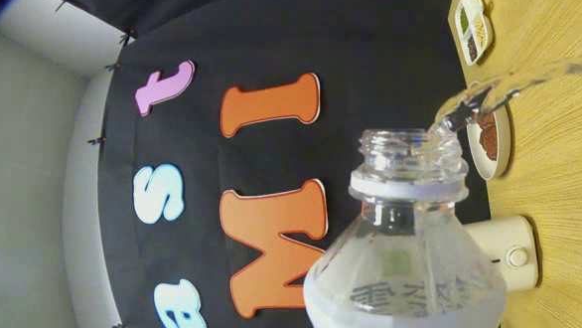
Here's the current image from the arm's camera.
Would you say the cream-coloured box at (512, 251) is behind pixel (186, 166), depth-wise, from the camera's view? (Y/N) N.
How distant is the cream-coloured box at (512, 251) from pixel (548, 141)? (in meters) About 0.180 meters.
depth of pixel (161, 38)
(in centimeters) About 122.3 centimeters.
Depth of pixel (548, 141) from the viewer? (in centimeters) About 31.6 centimeters.
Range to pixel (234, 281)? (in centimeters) About 81.7 centimeters.
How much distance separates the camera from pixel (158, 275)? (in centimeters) About 95.4 centimeters.
